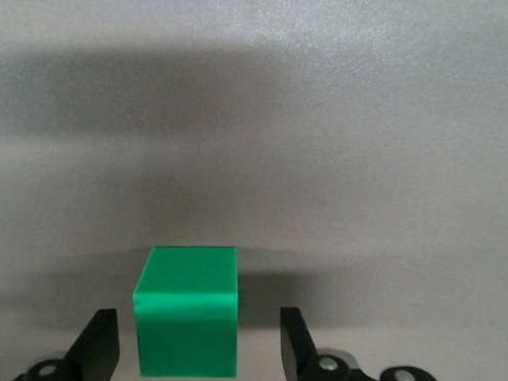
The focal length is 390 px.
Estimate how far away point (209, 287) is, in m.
0.132
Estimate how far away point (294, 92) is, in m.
0.138
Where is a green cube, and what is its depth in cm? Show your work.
Pixel: (187, 325)
Edge pixels: (186, 246), (186, 377)
Size in the image = 377 - 246 = 131 px
True size: about 4.7 cm
Depth = focal length * true size / size in the image = 390 * 4.7 / 131 = 14.0 cm
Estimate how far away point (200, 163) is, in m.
0.147
